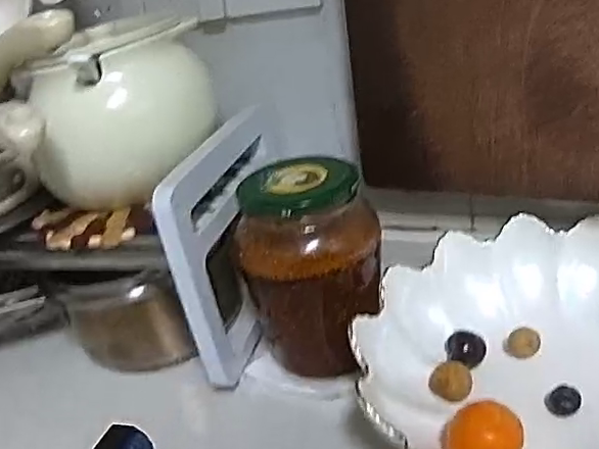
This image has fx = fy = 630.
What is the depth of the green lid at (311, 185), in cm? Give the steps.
True size ≈ 8.1 cm
Opposite edges: (237, 196), (360, 178)
Size in pixels = sqrt((360 - 237)^2 + (196 - 178)^2) = 124 px
Distance from the camera = focal length * true size / size in pixels = 630 * 8.1 / 124 = 41.2 cm
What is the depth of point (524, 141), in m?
0.443
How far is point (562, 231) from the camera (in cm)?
49.7
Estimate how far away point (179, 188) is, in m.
0.370
